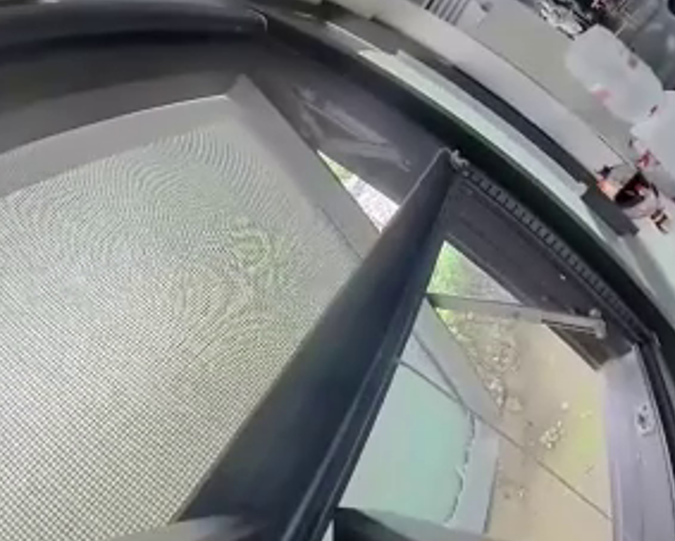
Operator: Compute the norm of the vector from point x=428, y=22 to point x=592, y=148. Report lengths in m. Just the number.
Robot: 1.57
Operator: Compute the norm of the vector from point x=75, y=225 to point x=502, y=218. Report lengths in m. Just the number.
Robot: 0.53
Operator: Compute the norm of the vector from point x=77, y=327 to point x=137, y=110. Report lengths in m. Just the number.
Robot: 0.29
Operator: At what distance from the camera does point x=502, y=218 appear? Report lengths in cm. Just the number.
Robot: 51
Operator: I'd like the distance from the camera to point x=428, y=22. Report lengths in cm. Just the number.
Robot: 262
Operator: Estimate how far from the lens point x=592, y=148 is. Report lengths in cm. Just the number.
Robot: 251
